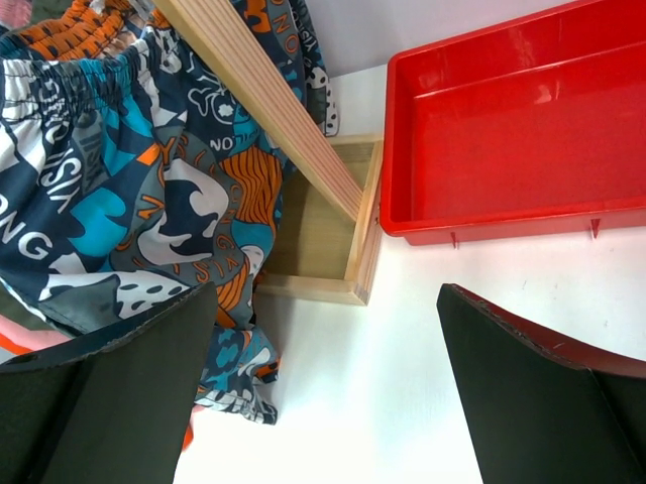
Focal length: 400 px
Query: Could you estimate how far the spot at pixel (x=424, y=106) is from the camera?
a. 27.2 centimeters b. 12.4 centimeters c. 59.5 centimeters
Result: c.
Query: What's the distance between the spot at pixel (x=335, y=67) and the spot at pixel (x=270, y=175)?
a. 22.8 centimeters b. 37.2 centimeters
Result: b.
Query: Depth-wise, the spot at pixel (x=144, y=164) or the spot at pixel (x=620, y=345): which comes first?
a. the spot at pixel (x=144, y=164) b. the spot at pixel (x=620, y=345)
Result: a.
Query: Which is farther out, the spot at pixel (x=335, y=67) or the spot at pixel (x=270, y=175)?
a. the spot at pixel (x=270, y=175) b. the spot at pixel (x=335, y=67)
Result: b.
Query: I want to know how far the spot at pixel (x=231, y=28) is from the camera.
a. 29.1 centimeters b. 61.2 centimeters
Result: a.
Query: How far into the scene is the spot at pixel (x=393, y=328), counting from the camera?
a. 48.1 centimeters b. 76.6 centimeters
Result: a.
